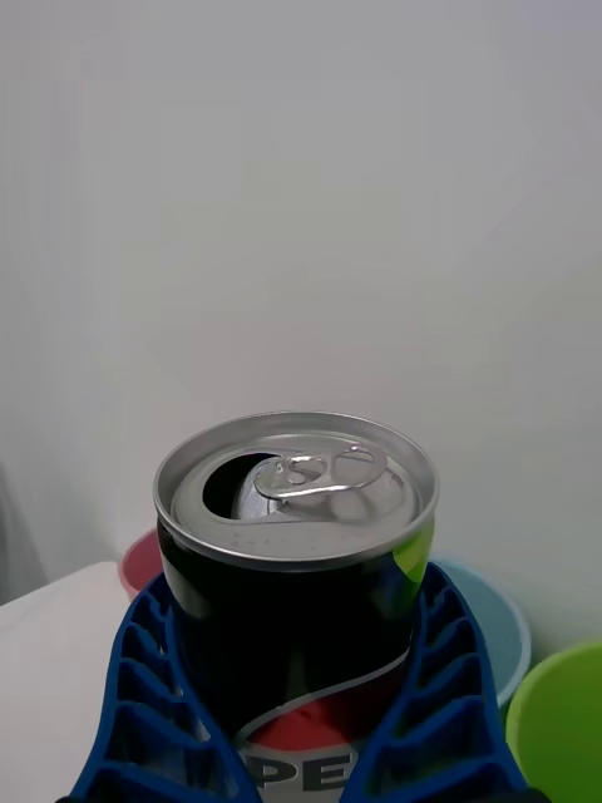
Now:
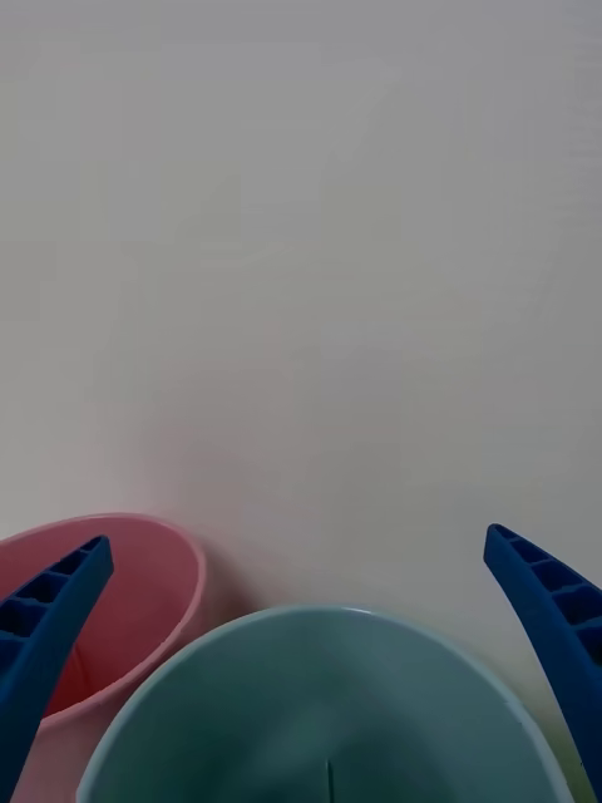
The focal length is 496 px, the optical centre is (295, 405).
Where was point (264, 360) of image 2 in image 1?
[355, 394]
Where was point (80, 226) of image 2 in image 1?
[238, 312]
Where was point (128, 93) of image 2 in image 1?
[274, 237]
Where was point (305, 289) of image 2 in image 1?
[380, 349]
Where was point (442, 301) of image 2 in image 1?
[460, 354]
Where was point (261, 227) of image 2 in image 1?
[353, 313]
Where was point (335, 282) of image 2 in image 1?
[398, 345]
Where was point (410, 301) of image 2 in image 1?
[442, 355]
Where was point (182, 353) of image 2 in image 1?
[302, 391]
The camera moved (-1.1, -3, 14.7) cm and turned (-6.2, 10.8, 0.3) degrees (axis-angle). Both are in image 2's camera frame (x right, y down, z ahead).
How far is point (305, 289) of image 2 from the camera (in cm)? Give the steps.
In image 1: (380, 349)
Lens distortion: small
Corrected for the turn = (380, 349) rotated by (6.2, -10.8, -0.3) degrees = (286, 295)
Shift in x = 286 - 305 = -19 px
Pixels from centre = 286 - 295 = -9 px
Depth = (focal length * move right - pixels from centre * move ahead) / shift = (496 * (-1.1) - (-9) * 14.7) / (-19) = (-545.6 - (-132.3)) / (-19) = -413.3 / (-19) = 21.8 cm
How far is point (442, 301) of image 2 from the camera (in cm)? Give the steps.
In image 1: (460, 354)
Lens distortion: small
Corrected for the turn = (460, 354) rotated by (6.2, -10.8, -0.3) degrees = (363, 302)
Shift in x = 363 - 442 = -79 px
Pixels from centre = 363 - 295 = 68 px
Depth = (focal length * move right - pixels from centre * move ahead) / shift = (496 * (-1.1) - 68 * 14.7) / (-79) = (-545.6 - 999.6) / (-79) = -1545.2 / (-79) = 19.6 cm
